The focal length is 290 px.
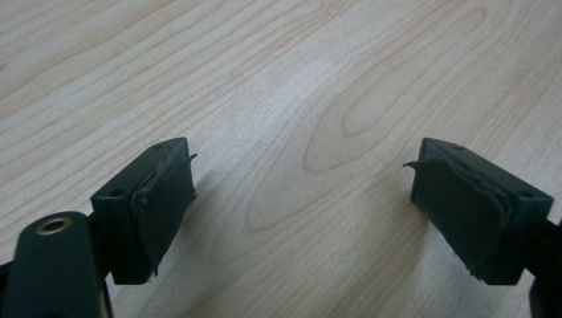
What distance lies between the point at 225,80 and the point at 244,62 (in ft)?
0.04

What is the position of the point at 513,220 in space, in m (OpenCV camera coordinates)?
(0.051, 0.014, 0.062)

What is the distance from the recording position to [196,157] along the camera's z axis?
11.3cm

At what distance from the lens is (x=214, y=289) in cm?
9.5

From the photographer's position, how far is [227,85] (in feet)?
0.40

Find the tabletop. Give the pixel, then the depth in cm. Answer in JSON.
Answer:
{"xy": [265, 80], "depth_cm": 12.4}

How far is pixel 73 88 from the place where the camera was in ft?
0.40

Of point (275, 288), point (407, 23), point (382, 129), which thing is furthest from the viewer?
point (407, 23)

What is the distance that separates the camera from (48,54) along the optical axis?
128mm

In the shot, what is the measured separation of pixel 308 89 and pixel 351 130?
0.085 ft

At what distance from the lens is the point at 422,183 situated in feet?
0.30

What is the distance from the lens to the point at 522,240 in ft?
0.21

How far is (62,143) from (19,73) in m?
0.04

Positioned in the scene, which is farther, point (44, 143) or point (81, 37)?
point (81, 37)

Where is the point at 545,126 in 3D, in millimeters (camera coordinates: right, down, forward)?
(109, -13, 116)

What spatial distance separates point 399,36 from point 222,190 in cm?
10.9

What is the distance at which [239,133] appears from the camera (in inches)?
4.53

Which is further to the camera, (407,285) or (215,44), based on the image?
(215,44)
